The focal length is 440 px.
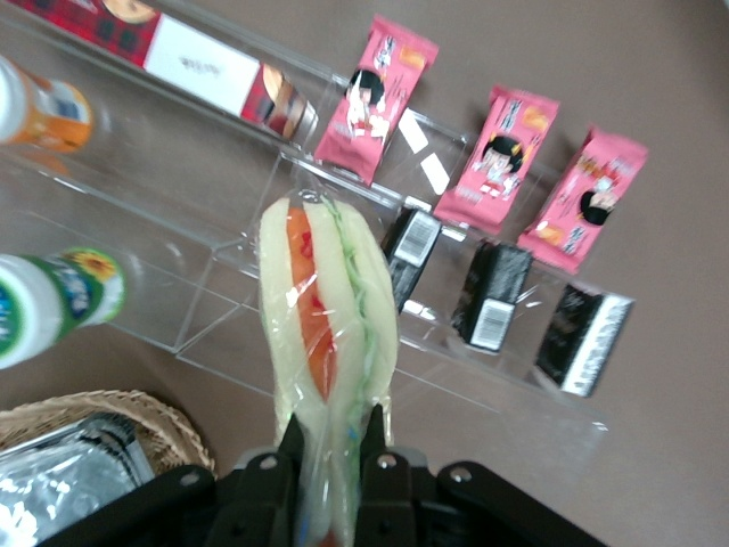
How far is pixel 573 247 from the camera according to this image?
365 mm

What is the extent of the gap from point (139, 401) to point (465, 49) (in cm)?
45.9

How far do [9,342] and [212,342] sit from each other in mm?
244

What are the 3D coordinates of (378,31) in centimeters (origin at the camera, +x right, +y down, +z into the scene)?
(0.7, -19.2, 34.5)

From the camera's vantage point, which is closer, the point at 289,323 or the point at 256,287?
the point at 289,323

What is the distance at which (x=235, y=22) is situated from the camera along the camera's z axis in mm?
403

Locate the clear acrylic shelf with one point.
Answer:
(234, 292)

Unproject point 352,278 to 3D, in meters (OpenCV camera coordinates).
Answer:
(-0.006, 0.001, 0.148)

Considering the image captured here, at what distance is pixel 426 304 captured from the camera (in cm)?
43.8

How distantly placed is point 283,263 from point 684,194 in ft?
1.45

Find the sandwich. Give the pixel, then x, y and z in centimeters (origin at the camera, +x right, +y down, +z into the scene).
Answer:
(328,313), at (-1.3, 1.3, 14.1)

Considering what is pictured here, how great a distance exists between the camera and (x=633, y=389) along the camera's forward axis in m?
0.45

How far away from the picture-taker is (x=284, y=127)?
35.3cm

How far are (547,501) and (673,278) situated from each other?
0.27 metres

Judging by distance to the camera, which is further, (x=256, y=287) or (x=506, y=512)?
(x=256, y=287)

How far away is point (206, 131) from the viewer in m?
0.41

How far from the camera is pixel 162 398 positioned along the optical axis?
45.5cm

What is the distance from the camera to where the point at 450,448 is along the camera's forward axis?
0.46 meters

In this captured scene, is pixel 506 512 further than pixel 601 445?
No
